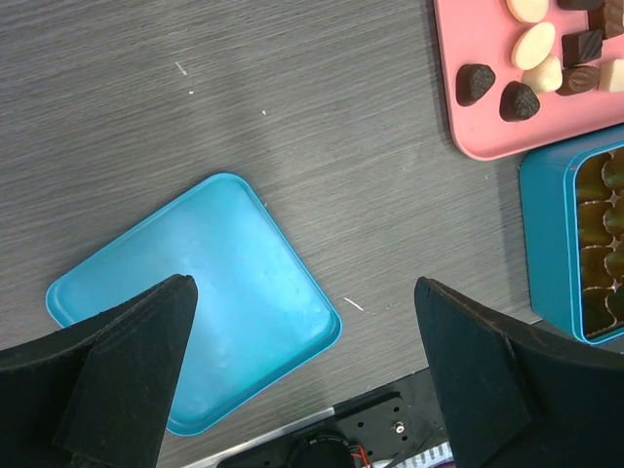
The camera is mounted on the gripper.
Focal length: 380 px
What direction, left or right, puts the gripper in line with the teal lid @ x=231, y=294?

Left

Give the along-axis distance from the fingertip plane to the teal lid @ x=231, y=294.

91 millimeters

